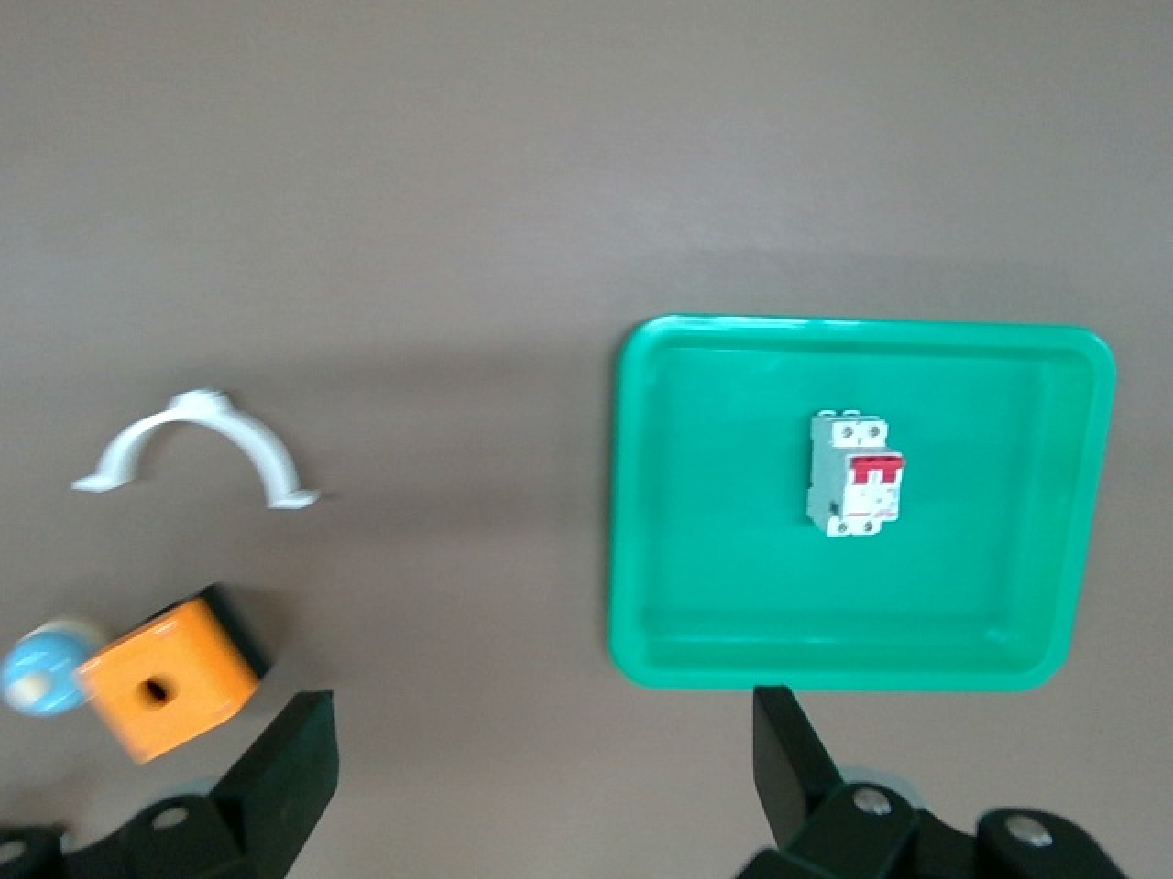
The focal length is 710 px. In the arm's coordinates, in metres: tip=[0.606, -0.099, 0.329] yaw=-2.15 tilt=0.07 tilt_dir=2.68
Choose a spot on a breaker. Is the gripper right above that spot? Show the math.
Breaker: at (856, 475)
Spot straight below the gripper: (566, 438)
Error right in the image ≈ 0.180 m
Error up in the image ≈ -0.014 m
Image right, in the arm's axes = (cos(yaw), sin(yaw)) = (cos(-2.15), sin(-2.15)) = (-0.547, -0.837)
Image up, in the arm's axes = (-sin(yaw), cos(yaw)) = (0.837, -0.547)
Move = error right * image right + error up * image up = 0.180 * (-0.547, -0.837) + (-0.014) * (0.837, -0.547) = (-0.110, -0.143) m
New position = tip + move = (0.606, -0.099) + (-0.110, -0.143) = (0.496, -0.242) m
Distance to move = sqrt((-0.110)^2 + (-0.143)^2) = 0.180 m
Lined up (within 0.02 m)? 0.180 >= 0.02, so no
